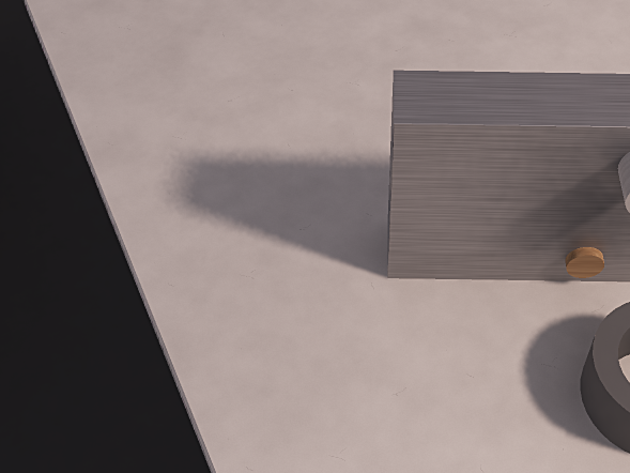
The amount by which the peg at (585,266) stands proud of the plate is 0.8 centimetres.
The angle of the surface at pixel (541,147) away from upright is 0°.
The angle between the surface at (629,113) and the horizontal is 0°.
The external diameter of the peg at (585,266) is 3.0 centimetres.
